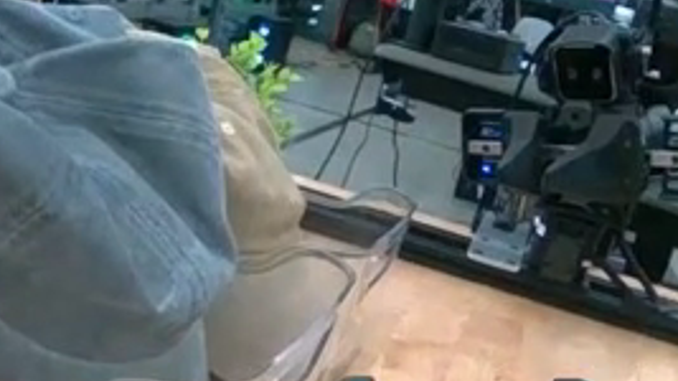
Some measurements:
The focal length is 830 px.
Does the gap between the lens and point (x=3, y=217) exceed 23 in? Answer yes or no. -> No
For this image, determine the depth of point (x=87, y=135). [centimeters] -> Maybe 33.1 cm.
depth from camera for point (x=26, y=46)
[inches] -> Depth: 13.5 in.
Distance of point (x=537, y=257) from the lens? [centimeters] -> It's 74.8 cm away.
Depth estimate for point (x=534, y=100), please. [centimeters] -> Close to 63.6 cm.
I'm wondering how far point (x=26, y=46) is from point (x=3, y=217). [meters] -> My estimate is 0.103 m.
